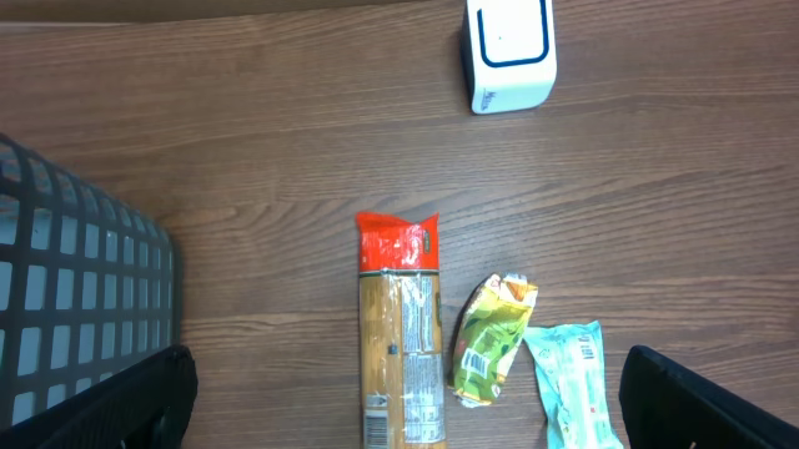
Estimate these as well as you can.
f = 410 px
Q: What's the z-distance of the green packet at pixel column 501, row 304 from the camera in inches? Leave out the unit.
A: 16.0
Q: What's the z-distance of the teal packet at pixel column 564, row 344 from the camera in inches? Leave out the unit.
A: 16.4
Q: Before grasping the teal packet at pixel column 564, row 344, should you move the gripper right? Write 1 for yes and 0 for no.
A: 1
Q: quick check: the green packet at pixel column 501, row 304 left or right of the tool tip
A: right
